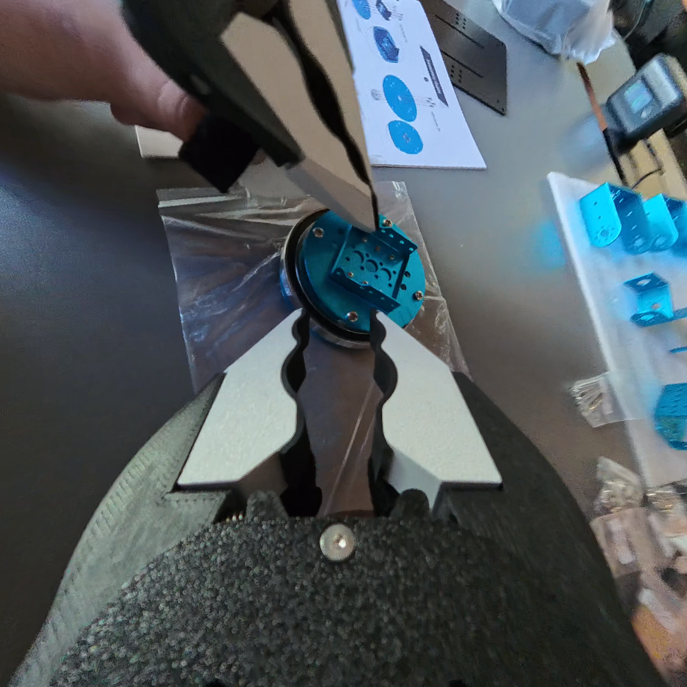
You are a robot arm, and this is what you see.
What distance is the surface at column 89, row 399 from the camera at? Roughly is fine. About 13 cm.
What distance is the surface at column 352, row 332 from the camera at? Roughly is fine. About 16 cm.
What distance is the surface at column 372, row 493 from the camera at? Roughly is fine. About 16 cm.
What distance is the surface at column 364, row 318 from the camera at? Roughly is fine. About 16 cm.
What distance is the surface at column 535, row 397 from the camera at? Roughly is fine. About 22 cm.
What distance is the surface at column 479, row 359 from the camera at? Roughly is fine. About 22 cm.
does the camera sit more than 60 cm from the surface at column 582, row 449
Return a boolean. False
